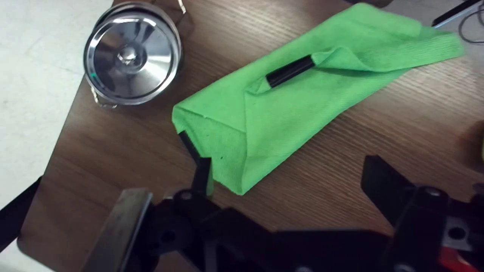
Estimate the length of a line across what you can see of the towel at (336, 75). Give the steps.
Real size ≈ 26.7 cm
Endpoints: (199, 155), (422, 25)
Size in pixels = √((422 - 199)² + (155 - 25)²) = 258 px
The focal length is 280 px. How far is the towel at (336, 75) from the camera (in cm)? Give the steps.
Depth = focal length · real size / size in pixels = 280 · 26.7 / 258 = 29.0 cm
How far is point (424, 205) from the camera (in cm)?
10.4
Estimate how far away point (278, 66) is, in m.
0.29
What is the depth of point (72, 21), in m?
1.11
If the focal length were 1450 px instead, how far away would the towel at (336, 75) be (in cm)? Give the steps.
Depth = focal length · real size / size in pixels = 1450 · 26.7 / 258 = 150.1 cm
